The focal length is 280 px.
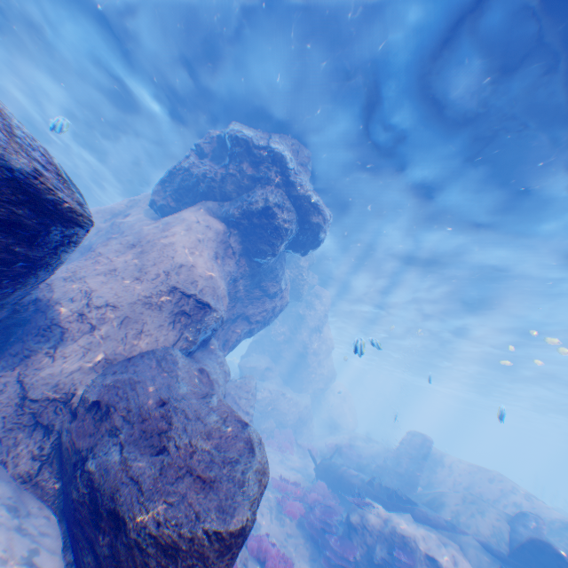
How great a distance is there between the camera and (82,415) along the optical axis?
4.81 metres

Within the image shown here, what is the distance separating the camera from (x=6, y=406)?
16.6 feet

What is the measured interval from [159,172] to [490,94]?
54.3 feet

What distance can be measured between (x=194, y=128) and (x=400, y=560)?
59.9 ft

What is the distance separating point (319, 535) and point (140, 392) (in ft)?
33.0

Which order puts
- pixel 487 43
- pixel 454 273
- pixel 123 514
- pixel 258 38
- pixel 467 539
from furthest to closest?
pixel 454 273, pixel 467 539, pixel 258 38, pixel 487 43, pixel 123 514

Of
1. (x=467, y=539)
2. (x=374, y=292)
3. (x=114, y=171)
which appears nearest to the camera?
(x=467, y=539)

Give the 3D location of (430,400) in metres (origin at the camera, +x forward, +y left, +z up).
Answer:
(71.81, -37.14, -29.51)

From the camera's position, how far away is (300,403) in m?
23.3

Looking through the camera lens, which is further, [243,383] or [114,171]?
[114,171]

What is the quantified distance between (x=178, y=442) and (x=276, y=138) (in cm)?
986

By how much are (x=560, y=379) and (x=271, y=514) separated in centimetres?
3035

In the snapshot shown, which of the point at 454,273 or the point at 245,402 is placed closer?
the point at 245,402

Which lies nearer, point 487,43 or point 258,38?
point 487,43

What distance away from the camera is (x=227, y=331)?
38.4 feet

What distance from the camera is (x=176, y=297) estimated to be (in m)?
7.38

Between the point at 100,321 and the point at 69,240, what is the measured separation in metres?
3.00

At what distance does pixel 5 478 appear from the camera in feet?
14.4

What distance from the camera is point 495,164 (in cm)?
970

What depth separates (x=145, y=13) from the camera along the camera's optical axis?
9.11 m

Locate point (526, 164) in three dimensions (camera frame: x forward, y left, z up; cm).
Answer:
(934, -798, 392)

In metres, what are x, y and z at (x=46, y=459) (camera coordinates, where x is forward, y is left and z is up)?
(4.71, 3.93, -2.91)

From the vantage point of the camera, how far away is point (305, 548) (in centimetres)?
1027
